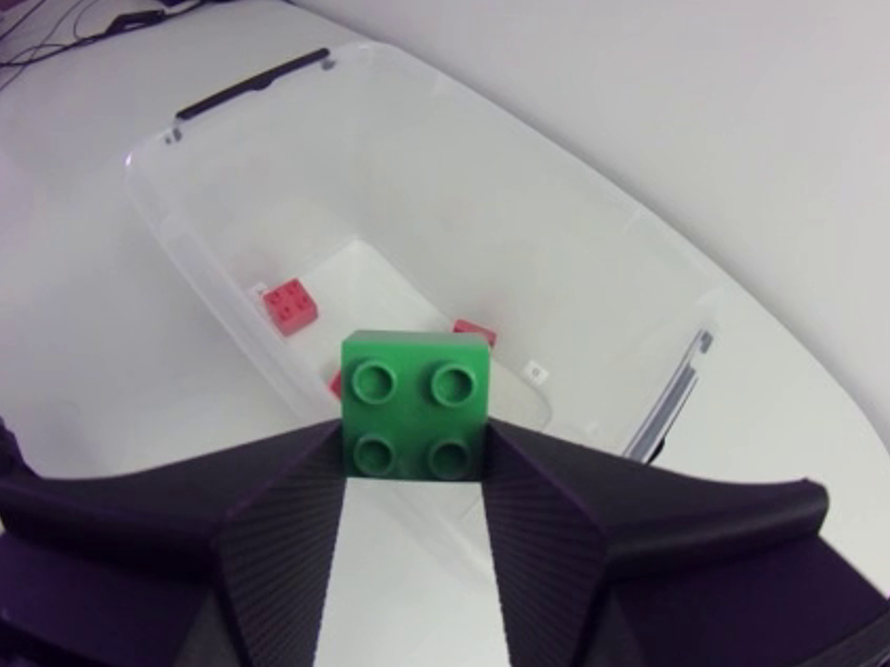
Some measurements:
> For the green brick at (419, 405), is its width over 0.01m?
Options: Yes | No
Yes
